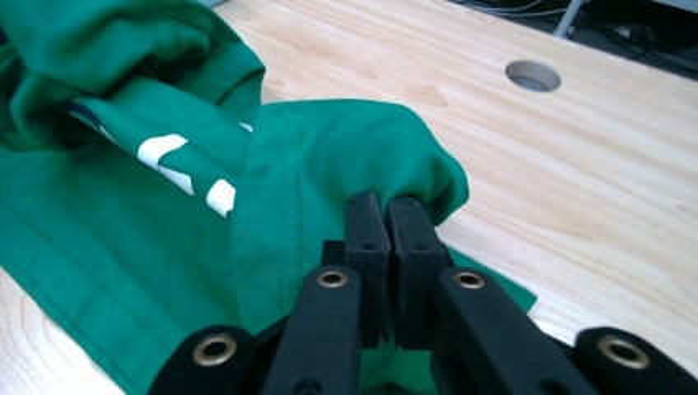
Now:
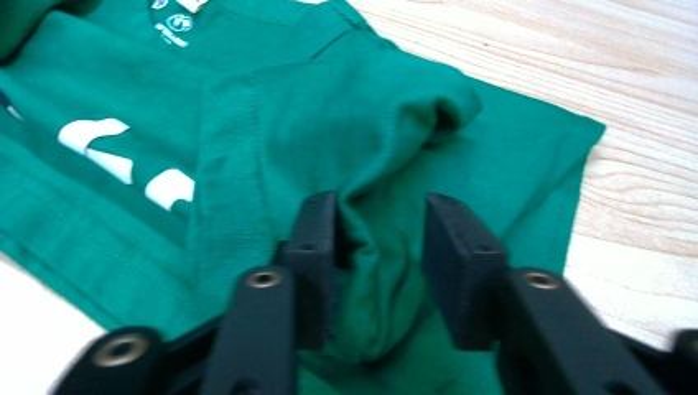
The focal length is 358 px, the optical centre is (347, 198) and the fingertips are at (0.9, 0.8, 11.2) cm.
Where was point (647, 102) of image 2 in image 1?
[580, 268]
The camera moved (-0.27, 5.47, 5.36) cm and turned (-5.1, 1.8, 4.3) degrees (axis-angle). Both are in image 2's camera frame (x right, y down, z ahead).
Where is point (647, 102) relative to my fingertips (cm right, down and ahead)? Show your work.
In image 1: (580, 268)
Lens distortion: small
With the camera's turn undone = (580, 268) rotated by (5.1, -1.8, -4.3) degrees = (565, 218)
Shift in y = 218 − 102 = 116 px
Pixels from centre = 218 − 198 = 20 px
Depth = (focal length × move down − pixels from centre × move ahead) ÷ shift = (358 × 5.47 − 20 × 5.36) ÷ 116 = (1958.26 − 107.2) ÷ 116 = 1851.06 ÷ 116 = 16.0 cm
Right of the camera ≈ 13.6 cm
Down from the camera ≈ -4.3 cm
From the fingertips = (right, down, depth) − fingertips = (13.6, -4.3, 16.0) − (0.9, 0.8, 11.2) = (12.7, -5.1, 4.8) cm
Between the fingers? no
